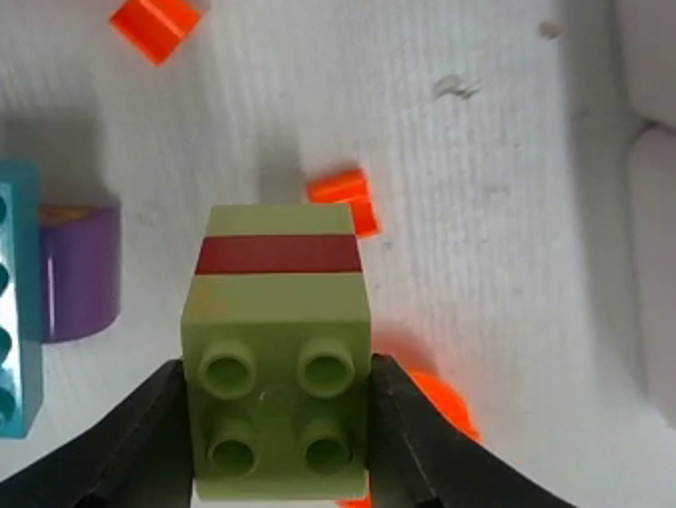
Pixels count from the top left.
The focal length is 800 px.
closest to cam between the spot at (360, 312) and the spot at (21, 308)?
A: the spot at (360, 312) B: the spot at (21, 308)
A: the spot at (360, 312)
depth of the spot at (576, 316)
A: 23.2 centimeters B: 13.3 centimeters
A: 23.2 centimeters
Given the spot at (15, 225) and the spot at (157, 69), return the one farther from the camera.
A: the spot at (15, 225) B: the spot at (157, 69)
B: the spot at (157, 69)
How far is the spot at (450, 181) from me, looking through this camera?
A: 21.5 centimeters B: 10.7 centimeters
A: 21.5 centimeters
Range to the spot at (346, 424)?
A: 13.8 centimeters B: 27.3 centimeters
A: 13.8 centimeters
